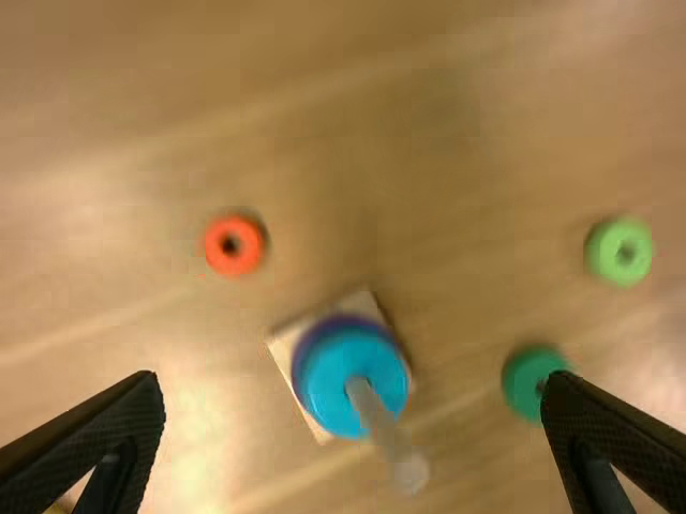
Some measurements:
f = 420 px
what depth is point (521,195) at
35.4 cm
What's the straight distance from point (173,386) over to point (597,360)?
34.6 cm
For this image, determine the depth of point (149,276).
30.7 cm
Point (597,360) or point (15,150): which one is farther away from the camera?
Point (597,360)
